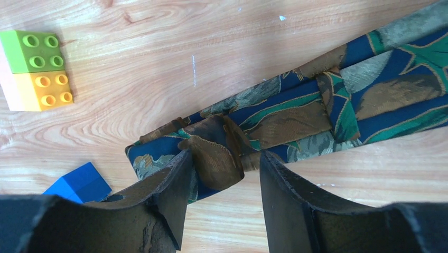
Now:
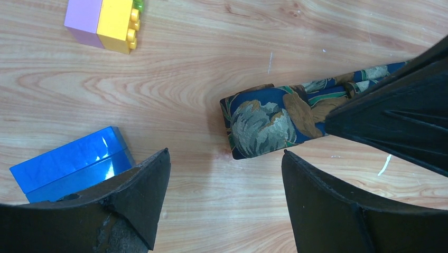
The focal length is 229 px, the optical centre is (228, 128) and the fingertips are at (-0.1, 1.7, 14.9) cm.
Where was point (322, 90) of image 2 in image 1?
[274, 96]
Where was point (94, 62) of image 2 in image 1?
[59, 115]
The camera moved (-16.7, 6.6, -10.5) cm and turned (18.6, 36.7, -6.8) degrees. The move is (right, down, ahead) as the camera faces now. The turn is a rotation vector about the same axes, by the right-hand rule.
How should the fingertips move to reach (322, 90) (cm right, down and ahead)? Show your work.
Same point in image 1: (274, 96)
Lens distortion: small
Without the rotation = (274, 96) rotated by (-18.6, -36.7, 6.8) degrees = (117, 171)
Shift in x = 117 - 322 = -205 px
Pixels from centre = 117 - 228 = -111 px
Depth = (focal length * move right - pixels from centre * move ahead) / shift = (229 * (-16.7) - (-111) * (-10.5)) / (-205) = (-3824.3 - 1165.5) / (-205) = -4989.8 / (-205) = 24.3 cm
Right of the camera = (x - centre x) * depth / focal length = (322 - 228) * 24.3 / 229 = 10.0 cm
Down from the camera = (y - centre y) * depth / focal length = (90 - 128) * 24.3 / 229 = -4.0 cm
From the fingertips = (right, down, depth) - fingertips = (10.0, -4.0, 24.3) - (-0.1, 1.7, 14.9) = (10.1, -5.7, 9.4) cm
Would closing now pinch that exact spot? no
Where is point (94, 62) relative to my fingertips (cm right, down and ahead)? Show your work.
Same point in image 1: (59, 115)
Lens distortion: small
Without the rotation = (59, 115) rotated by (-18.6, -36.7, 6.8) degrees = (-543, 163)
Shift in x = -543 - 94 = -637 px
Pixels from centre = -543 - 228 = -771 px
Depth = (focal length * move right - pixels from centre * move ahead) / shift = (229 * (-16.7) - (-771) * (-10.5)) / (-637) = (-3824.3 - 8095.5) / (-637) = -11919.8 / (-637) = 18.7 cm
Right of the camera = (x - centre x) * depth / focal length = (94 - 228) * 18.7 / 229 = -10.9 cm
Down from the camera = (y - centre y) * depth / focal length = (62 - 128) * 18.7 / 229 = -5.4 cm
From the fingertips = (right, down, depth) - fingertips = (-10.9, -5.4, 18.7) - (-0.1, 1.7, 14.9) = (-10.8, -7.1, 3.8) cm
Would closing now pinch that exact spot? no
